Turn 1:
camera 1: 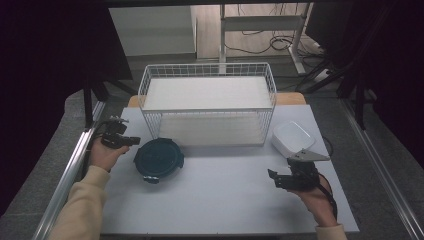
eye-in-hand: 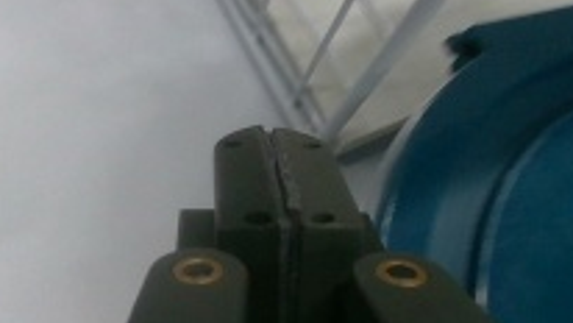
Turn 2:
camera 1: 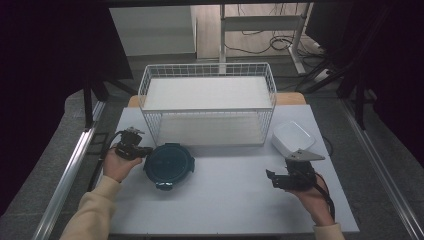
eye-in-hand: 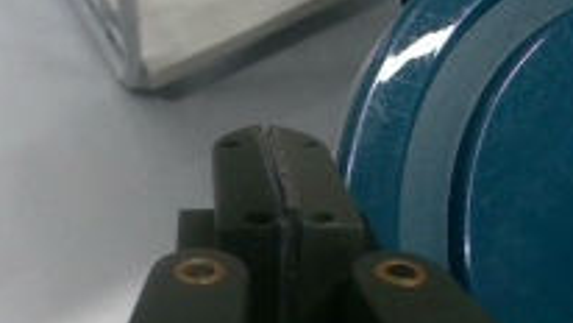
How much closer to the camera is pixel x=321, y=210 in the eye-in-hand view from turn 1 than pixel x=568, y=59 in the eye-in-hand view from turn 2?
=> 3.6 cm.
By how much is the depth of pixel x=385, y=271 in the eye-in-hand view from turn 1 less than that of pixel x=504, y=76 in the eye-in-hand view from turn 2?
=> 4.3 cm.
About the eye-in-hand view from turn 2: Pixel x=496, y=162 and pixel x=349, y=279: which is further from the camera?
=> Pixel x=496, y=162.
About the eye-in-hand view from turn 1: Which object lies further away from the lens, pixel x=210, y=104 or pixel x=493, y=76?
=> Pixel x=210, y=104.
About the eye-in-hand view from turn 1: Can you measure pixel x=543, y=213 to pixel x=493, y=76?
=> ~3.1 cm.
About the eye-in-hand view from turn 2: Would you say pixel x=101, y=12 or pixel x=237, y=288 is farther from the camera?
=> Pixel x=101, y=12.
